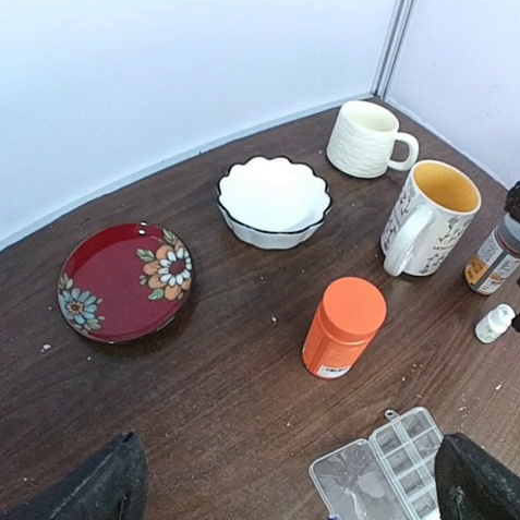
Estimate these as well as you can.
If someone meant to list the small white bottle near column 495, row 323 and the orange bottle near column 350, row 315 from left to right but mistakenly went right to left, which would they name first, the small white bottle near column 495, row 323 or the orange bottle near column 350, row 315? the small white bottle
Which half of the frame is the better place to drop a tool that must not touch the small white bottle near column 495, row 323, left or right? left
